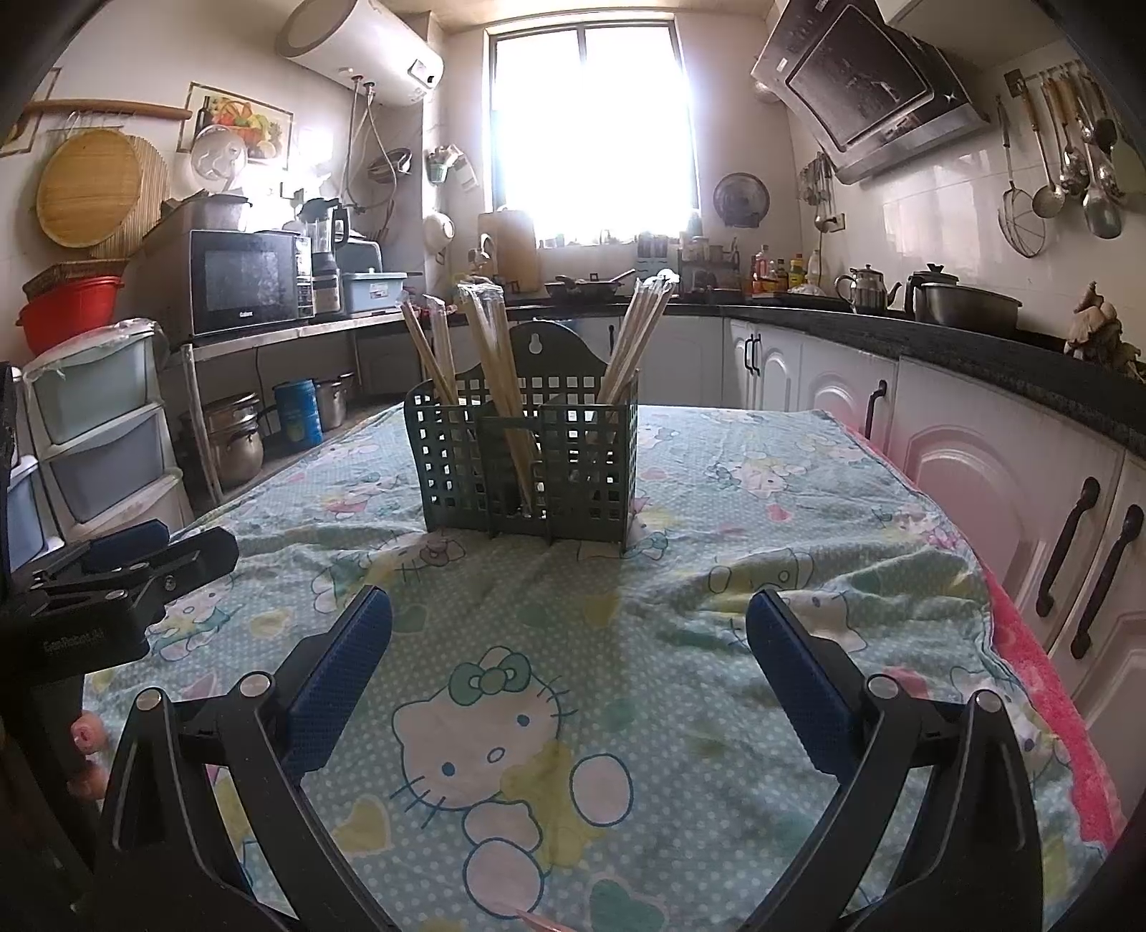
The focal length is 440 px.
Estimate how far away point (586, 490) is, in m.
0.319
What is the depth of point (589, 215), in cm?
207.5
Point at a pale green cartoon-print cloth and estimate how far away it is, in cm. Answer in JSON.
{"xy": [571, 739], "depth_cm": 16.9}
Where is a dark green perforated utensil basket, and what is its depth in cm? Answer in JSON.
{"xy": [582, 477], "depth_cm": 31.6}
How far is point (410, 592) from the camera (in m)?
0.275
